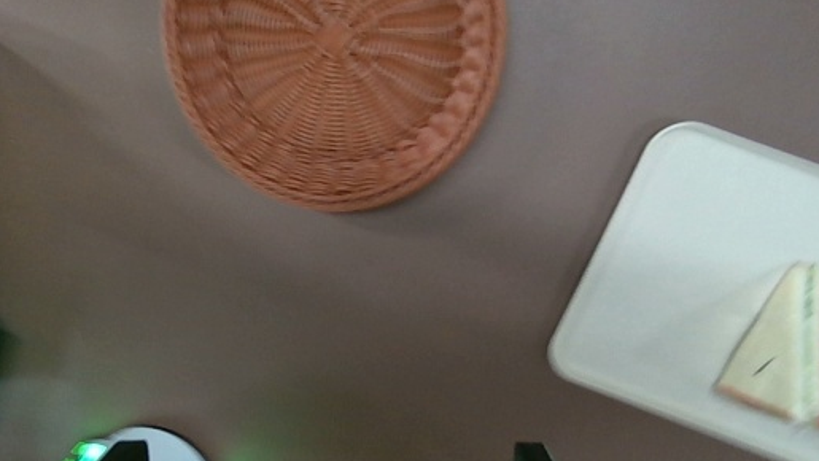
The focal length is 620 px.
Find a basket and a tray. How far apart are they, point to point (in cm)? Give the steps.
Basket: at (334, 10), depth ≈ 54.1 cm
Tray: at (719, 212), depth ≈ 54.4 cm
Difference in the image plane ≈ 38.4 cm
Depth difference = 54.4 - 54.1 = 0.3 cm
Total distance = √(difference in the image plane² + depth difference²) = √(38.4² + 0.3²) = 38.4 cm
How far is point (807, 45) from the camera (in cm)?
49.4
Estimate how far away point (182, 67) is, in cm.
54.3
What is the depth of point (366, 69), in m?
0.551
